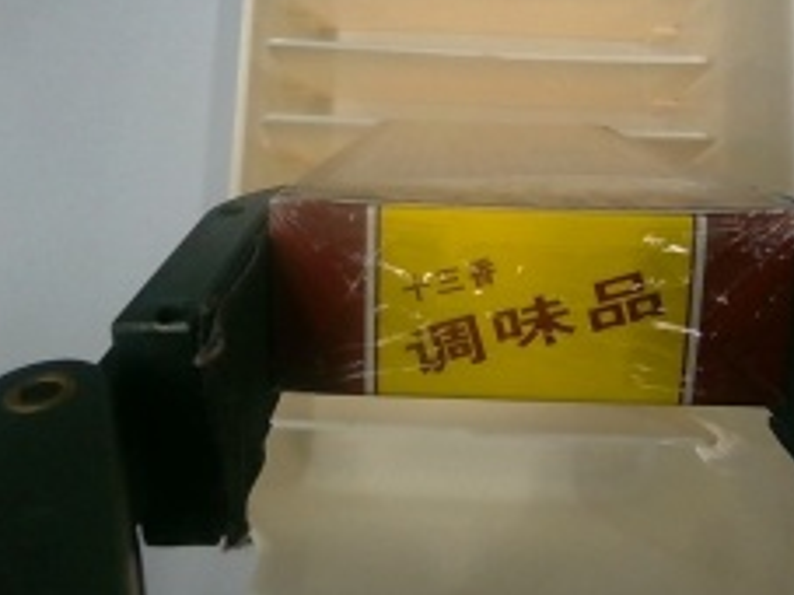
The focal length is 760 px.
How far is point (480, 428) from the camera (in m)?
0.253
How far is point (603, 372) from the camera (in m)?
0.082
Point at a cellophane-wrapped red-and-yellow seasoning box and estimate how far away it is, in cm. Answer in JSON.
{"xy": [515, 264], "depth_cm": 7.9}
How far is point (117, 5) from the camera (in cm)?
27.4
